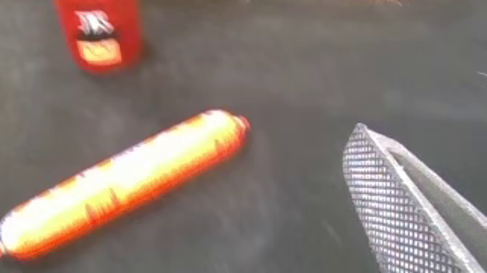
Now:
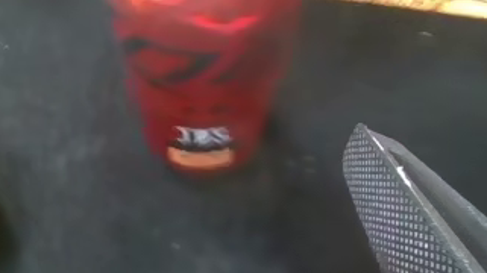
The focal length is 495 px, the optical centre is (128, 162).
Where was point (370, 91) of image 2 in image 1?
[210, 27]
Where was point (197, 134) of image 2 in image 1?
[90, 18]
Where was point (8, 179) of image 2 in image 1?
out of view
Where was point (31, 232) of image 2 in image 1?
out of view
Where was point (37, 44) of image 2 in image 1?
[5, 16]
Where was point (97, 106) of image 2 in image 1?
[43, 46]
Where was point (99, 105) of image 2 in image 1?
[44, 45]
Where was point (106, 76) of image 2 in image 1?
[49, 30]
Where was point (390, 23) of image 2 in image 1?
out of view
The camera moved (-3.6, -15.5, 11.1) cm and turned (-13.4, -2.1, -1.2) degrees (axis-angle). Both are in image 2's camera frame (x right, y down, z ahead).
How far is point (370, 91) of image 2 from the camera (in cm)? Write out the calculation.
Match in image 1: (210, 27)
Lens distortion: small
Without the rotation = (210, 27) rotated by (13.4, 2.1, 1.2) degrees = (242, -108)
Parallax in y = -108 − 91 = -199 px
Pixels from centre = -108 − 162 = -270 px
Depth = (focal length × move down − pixels from centre × move ahead) / parallax = (495 × (-15.5) − (-270) × 11.1) / (-199) = (-7672.5 − (-2997)) / (-199) = -4675.5 / (-199) = 23.5 cm
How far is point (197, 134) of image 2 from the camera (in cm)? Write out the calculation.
Match in image 1: (90, 18)
Lens distortion: small
Without the rotation = (90, 18) rotated by (13.4, 2.1, 1.2) degrees = (110, -120)
Parallax in y = -120 − 134 = -254 px
Pixels from centre = -120 − 162 = -282 px
Depth = (focal length × move down − pixels from centre × move ahead) / parallax = (495 × (-15.5) − (-282) × 11.1) / (-254) = (-7672.5 − (-3130.2)) / (-254) = -4542.3 / (-254) = 17.9 cm
